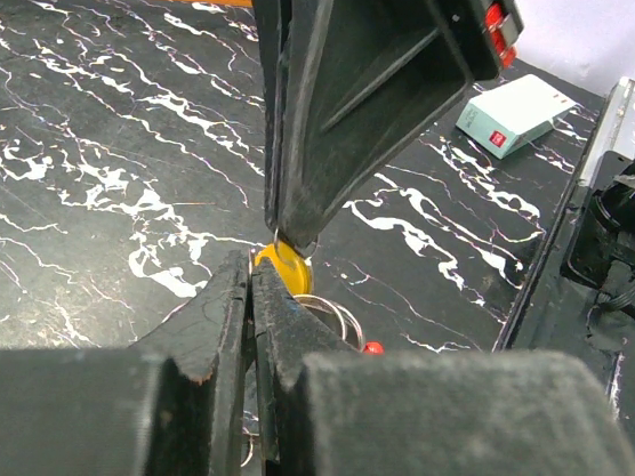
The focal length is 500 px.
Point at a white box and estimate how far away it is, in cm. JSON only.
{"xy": [506, 117], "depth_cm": 44.9}
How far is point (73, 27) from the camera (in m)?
0.479
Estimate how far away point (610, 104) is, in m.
0.573
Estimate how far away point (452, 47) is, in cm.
15.5
